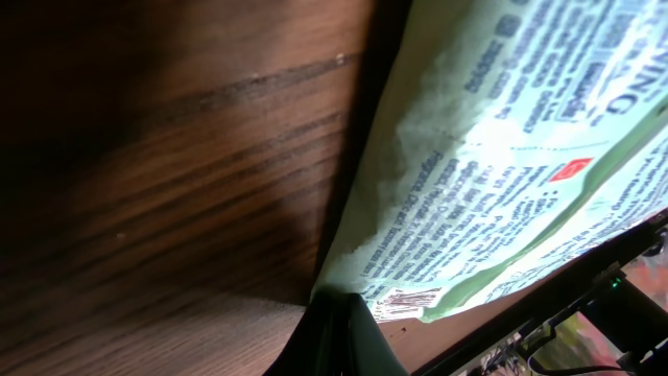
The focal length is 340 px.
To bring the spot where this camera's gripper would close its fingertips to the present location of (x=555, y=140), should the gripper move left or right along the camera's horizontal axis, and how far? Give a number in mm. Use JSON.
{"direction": "right", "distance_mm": 43}

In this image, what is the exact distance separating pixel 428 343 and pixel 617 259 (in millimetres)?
297

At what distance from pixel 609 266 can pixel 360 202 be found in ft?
1.504

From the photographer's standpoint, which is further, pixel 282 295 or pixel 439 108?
pixel 282 295

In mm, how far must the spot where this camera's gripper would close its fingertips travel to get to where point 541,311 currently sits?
385

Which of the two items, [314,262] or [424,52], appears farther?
[314,262]

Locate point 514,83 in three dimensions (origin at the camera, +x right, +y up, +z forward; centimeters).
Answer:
(2.7, 1.6, 5.1)

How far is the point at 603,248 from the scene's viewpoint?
15.58 inches

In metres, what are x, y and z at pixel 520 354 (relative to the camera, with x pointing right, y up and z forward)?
(0.219, -0.196, 0.399)

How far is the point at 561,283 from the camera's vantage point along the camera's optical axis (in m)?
0.387

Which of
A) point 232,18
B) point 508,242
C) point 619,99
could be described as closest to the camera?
point 232,18

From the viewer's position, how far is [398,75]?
50mm

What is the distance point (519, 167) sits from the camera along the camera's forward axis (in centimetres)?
6.7

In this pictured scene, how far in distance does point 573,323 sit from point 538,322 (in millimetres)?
39

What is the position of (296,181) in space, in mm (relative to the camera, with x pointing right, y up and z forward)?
(-6, 1, 56)

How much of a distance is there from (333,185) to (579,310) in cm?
43.9

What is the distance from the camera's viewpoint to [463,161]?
2.40 inches

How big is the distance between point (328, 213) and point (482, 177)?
0.102 feet

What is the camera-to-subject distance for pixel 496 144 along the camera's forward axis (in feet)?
0.197

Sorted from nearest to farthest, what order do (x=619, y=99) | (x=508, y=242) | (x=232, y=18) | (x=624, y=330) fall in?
(x=232, y=18) < (x=619, y=99) < (x=508, y=242) < (x=624, y=330)

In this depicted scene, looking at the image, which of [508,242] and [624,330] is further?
[624,330]

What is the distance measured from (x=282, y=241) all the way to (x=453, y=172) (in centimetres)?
3.5

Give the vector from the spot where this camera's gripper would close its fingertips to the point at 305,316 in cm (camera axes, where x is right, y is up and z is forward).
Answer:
(-0.6, 0.5, -1.9)

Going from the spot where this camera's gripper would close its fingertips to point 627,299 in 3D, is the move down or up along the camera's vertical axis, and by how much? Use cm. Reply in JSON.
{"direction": "down", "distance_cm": 8.6}

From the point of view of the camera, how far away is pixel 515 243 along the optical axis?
98 millimetres

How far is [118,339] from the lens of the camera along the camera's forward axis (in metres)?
0.062

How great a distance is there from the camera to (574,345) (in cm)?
36.9
